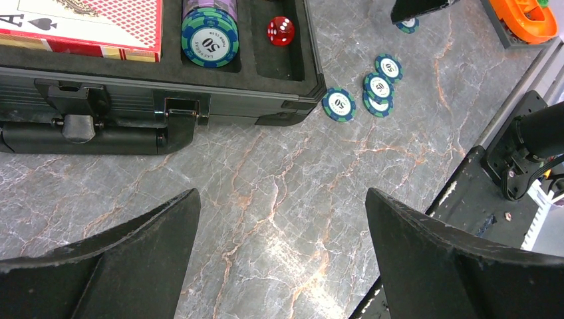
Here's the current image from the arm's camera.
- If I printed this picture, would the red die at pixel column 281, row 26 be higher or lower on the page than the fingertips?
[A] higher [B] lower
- A
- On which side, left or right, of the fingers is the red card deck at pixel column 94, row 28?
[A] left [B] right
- A
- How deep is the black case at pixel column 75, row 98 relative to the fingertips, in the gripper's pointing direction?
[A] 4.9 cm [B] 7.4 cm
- A
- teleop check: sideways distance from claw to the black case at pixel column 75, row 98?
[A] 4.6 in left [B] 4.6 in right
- A
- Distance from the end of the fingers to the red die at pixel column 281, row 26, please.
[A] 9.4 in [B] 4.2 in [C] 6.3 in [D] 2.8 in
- C
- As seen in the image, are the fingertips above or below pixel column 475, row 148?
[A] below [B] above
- A
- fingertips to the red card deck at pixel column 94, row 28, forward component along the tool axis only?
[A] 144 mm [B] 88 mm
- B
